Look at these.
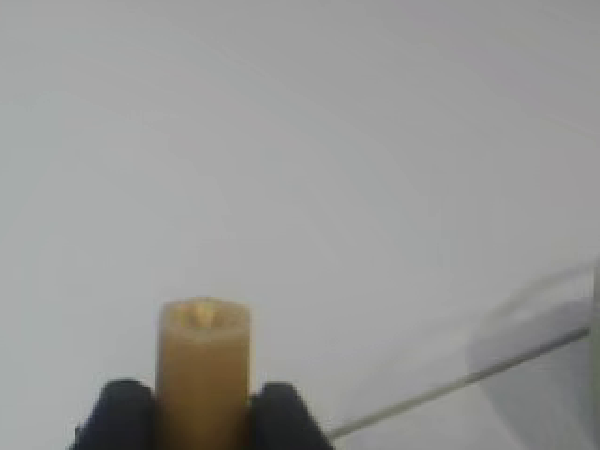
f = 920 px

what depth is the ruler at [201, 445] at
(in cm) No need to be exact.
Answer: Somewhere near 11 cm.
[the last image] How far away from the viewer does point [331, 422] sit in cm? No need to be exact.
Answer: Its depth is about 43 cm.
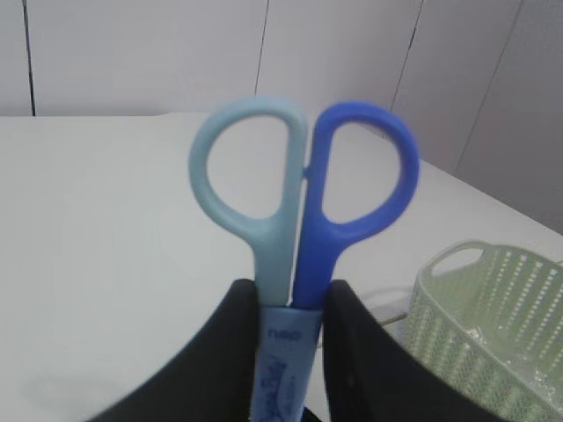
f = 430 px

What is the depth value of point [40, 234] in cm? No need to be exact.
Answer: About 43 cm.
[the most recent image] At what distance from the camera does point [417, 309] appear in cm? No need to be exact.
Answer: Approximately 30 cm.
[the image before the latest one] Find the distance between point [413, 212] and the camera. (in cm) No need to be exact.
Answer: It's about 56 cm away.
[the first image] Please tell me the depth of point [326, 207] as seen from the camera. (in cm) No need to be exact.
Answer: Close to 56 cm.
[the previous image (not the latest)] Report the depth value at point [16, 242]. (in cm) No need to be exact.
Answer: It's about 54 cm away.
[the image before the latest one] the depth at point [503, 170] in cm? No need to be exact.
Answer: The camera is 59 cm from point [503, 170].
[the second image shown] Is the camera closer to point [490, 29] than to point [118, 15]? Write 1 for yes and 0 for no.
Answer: 0
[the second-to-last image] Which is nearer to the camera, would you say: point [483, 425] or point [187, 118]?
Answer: Point [483, 425] is the nearer one.
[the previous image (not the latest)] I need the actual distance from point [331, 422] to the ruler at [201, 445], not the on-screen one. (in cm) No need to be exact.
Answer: Approximately 33 cm.
